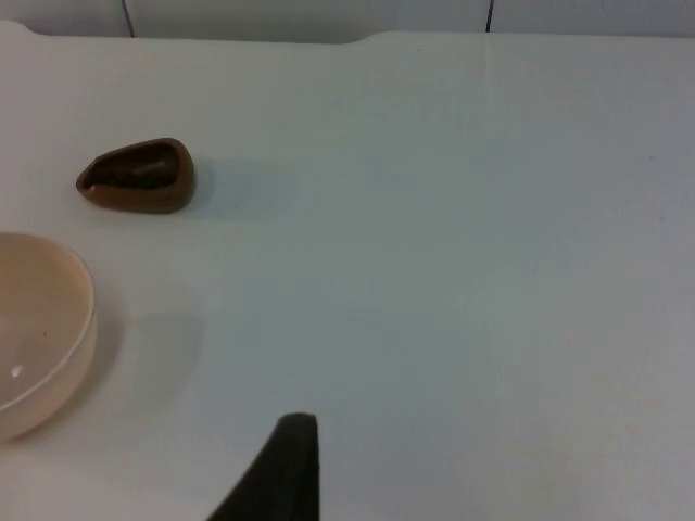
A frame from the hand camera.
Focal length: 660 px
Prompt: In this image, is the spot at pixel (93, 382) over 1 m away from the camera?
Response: Nope.

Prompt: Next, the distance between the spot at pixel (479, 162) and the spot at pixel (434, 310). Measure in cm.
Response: 17.3

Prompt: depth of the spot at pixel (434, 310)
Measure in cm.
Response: 47.5

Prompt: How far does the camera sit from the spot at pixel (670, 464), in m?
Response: 0.396

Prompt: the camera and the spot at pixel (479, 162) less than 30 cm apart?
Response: Nope.

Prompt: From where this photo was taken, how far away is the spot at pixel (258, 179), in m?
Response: 0.575

